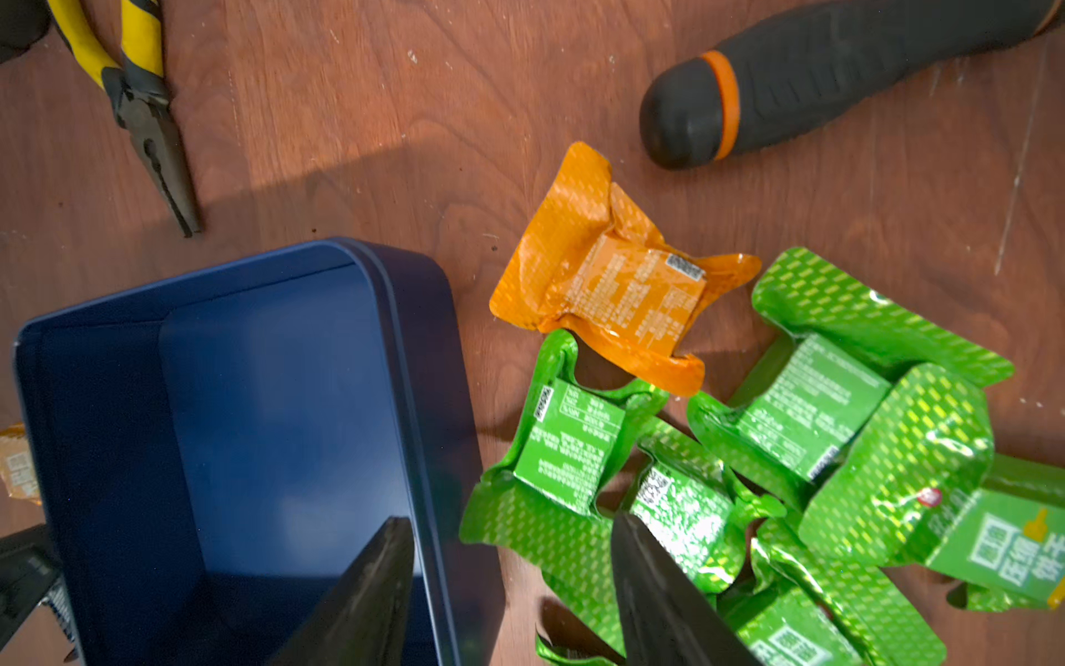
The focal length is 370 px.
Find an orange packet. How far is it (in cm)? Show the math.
Pixel: (597, 278)
Edges: (529, 224), (702, 311)
Span in the image = √((702 - 529)² + (311 - 224)²) = 194 px
Real span ≈ 7.1 cm
Distance from the camera = focal length × real span / span in the image = 370 × 7.1 / 194 = 13.5 cm
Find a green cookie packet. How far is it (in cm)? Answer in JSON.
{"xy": [782, 625], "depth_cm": 13.7}
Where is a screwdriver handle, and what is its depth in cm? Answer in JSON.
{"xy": [789, 72], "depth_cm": 11.3}
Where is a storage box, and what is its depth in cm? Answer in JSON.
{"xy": [246, 400], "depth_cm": 20.7}
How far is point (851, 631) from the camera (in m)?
0.136
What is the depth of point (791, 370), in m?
0.129
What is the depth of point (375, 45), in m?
0.177
